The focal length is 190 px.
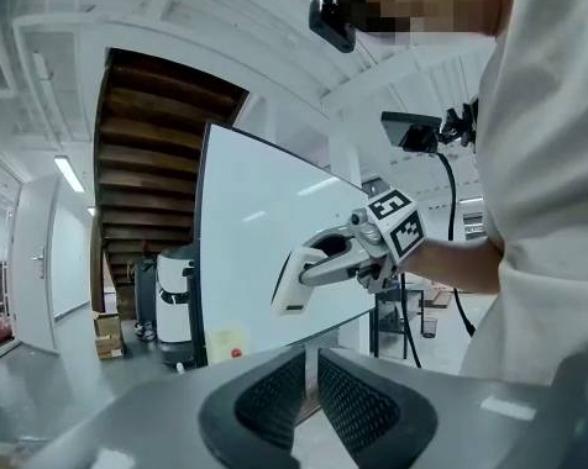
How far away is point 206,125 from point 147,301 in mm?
2290

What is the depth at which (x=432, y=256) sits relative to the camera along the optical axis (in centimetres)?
28.3

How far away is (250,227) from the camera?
68.0cm

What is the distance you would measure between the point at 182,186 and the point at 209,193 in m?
1.796

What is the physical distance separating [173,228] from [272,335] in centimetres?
246.4

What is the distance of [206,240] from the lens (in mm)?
569

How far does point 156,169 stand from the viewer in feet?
5.889

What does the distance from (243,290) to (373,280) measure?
1.547ft

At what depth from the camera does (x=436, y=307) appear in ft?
10.411

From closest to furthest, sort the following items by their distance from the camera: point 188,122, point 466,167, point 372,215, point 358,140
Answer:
1. point 372,215
2. point 188,122
3. point 358,140
4. point 466,167

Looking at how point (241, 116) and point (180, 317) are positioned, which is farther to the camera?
point (241, 116)

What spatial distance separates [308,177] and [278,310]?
2.546 ft

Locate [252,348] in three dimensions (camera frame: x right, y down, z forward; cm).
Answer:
(-15.6, 40.6, 59.0)

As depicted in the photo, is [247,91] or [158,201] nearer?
[247,91]

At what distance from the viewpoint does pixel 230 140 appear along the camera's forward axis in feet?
2.221

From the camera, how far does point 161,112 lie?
1.374 metres

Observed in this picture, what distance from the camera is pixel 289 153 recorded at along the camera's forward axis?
0.871 meters

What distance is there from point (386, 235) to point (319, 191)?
2.576 ft

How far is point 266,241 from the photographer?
0.714m

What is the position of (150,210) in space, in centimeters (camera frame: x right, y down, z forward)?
(-183.5, -35.2, 211.2)

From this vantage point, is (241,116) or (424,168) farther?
(424,168)

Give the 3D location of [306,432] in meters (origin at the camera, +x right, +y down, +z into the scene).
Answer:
(0.047, 1.038, 0.660)

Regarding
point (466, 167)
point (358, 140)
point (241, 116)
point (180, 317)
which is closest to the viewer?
point (180, 317)
